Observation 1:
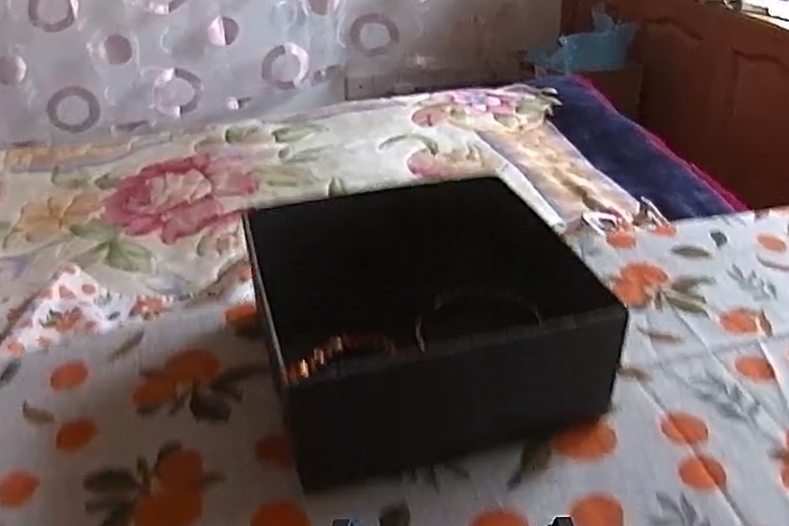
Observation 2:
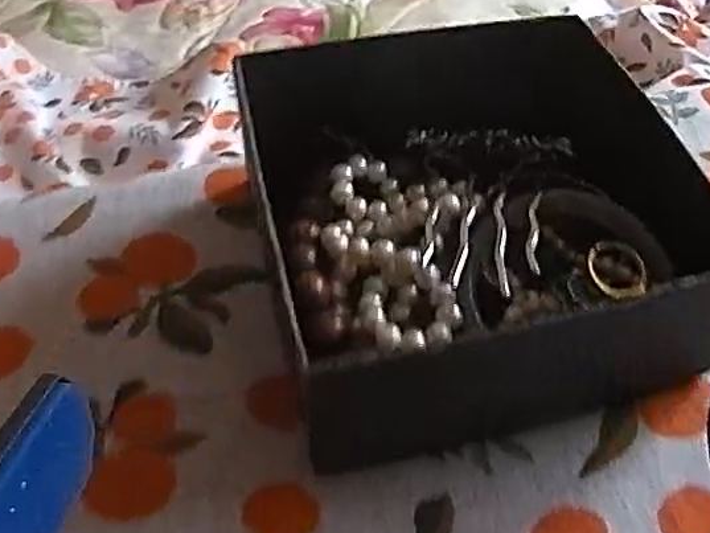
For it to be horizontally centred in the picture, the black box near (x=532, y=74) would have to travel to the left.
